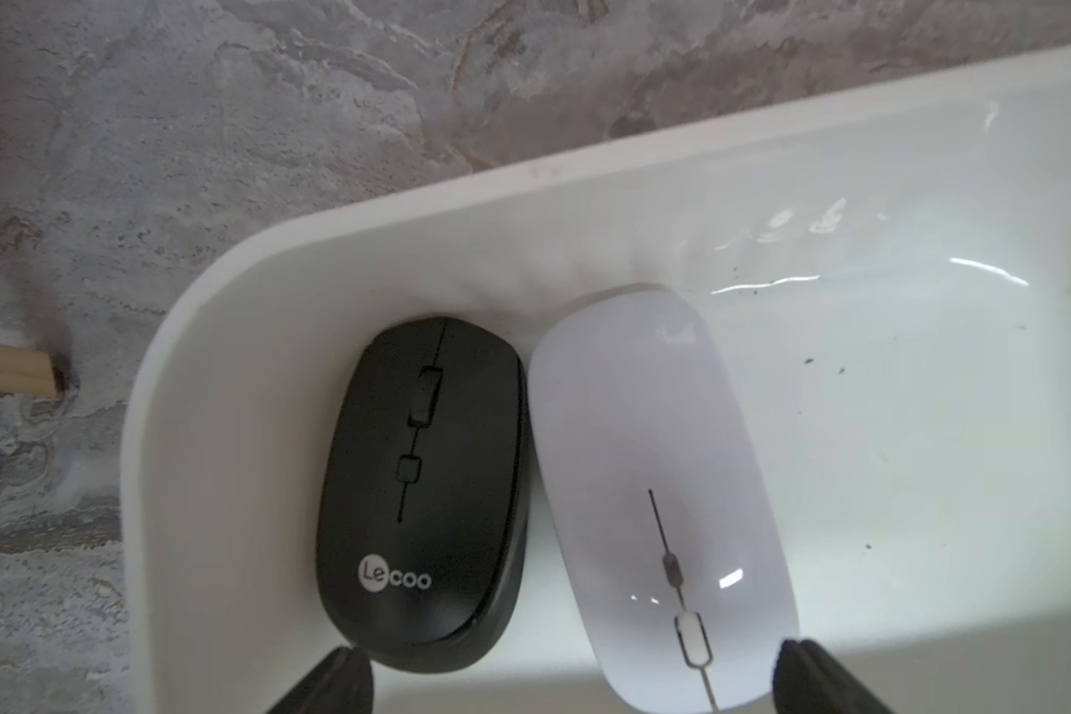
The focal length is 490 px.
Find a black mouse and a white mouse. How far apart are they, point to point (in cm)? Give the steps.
Black mouse: at (422, 512), depth ≈ 12.8 cm
White mouse: at (652, 476), depth ≈ 12.8 cm
Offset in the image plane ≈ 6.0 cm
Depth offset = 12.8 - 12.8 = 0.0 cm
Distance = √(offset in the image plane² + depth offset²) = √(6.0² + 0.0²) = 6.0 cm
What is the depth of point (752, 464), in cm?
12.9
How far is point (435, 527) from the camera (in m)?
0.128
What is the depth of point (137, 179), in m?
0.179
